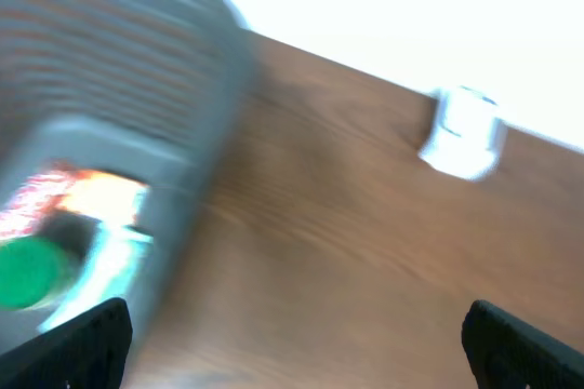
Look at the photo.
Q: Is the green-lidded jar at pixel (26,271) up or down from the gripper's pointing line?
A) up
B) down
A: B
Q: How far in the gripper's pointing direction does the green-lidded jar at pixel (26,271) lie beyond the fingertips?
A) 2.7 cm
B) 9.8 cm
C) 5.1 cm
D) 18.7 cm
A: D
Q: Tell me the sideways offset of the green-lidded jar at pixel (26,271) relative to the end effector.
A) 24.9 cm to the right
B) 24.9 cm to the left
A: B
